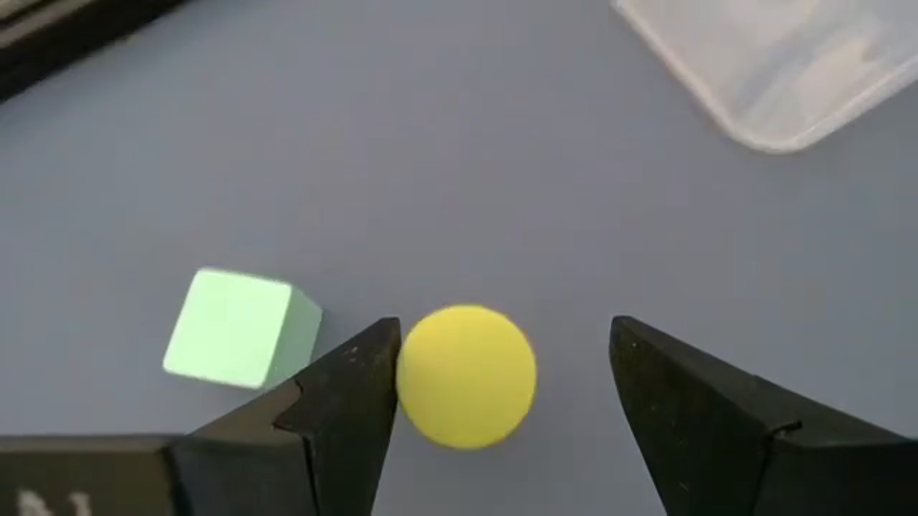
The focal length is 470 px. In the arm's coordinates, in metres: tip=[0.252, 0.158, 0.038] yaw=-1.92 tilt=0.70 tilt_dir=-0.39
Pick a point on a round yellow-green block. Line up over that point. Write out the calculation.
Round yellow-green block: pixel (466, 376)
Going straight down, the gripper lands at: (505, 343)
Offset right in the image ≈ -0.011 m
Offset up in the image ≈ -0.009 m
Image right, in the arm's axes = (cos(yaw), sin(yaw)) = (cos(-1.92), sin(-1.92)) = (-0.342, -0.940)
Image up, in the arm's axes = (-sin(yaw), cos(yaw)) = (0.940, -0.342)
Move = offset right × image right + offset up × image up = -0.011 × (-0.342, -0.940) + (-0.009) × (0.940, -0.342) = (-0.005, 0.013) m
Target = tip + move = (0.252, 0.158) + (-0.005, 0.013) = (0.247, 0.171) m
Length of the move = √((-0.005)² + 0.013²) = 0.014 m
Lined up already (within 0.02 m)? 0.014 < 0.02, so yes
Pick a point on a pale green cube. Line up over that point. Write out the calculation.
Pale green cube: pixel (235, 328)
Going straight down, the gripper lands at: (505, 343)
Offset right in the image ≈ -0.074 m
Offset up in the image ≈ 0.007 m
Image right, in the arm's axes = (cos(yaw), sin(yaw)) = (cos(-1.92), sin(-1.92)) = (-0.342, -0.940)
Image up, in the arm's axes = (-sin(yaw), cos(yaw)) = (0.940, -0.342)
Move = offset right × image right + offset up × image up = -0.074 × (-0.342, -0.940) + 0.007 × (0.940, -0.342) = (0.032, 0.067) m
Target = tip + move = (0.252, 0.158) + (0.032, 0.067) = (0.284, 0.225) m
Length of the move = √(0.032² + 0.067²) = 0.074 m
Lined up already (within 0.02 m)? 0.074 ≥ 0.02, so no
